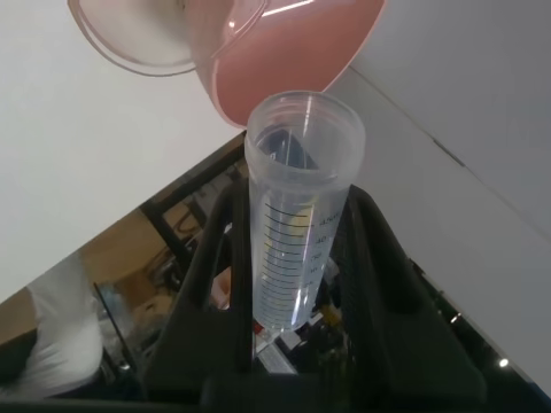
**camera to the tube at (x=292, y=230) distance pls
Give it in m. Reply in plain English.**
About 0.115 meters from the camera.

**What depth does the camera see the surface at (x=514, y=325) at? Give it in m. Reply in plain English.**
Somewhere near 0.535 meters.

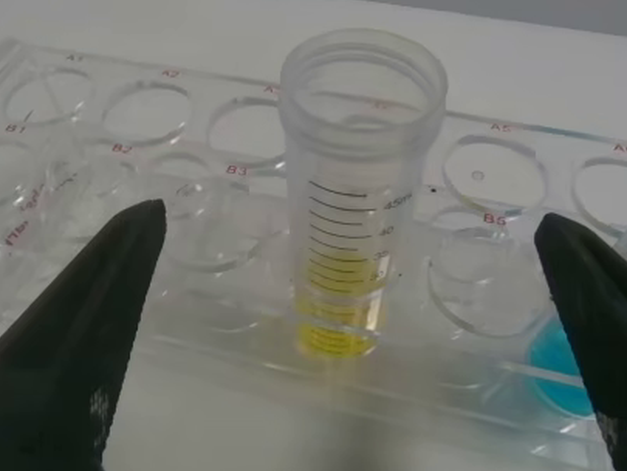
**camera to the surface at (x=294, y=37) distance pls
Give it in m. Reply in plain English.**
About 0.301 meters from the camera.

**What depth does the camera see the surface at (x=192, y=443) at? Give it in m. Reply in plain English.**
Somewhere near 0.168 meters.

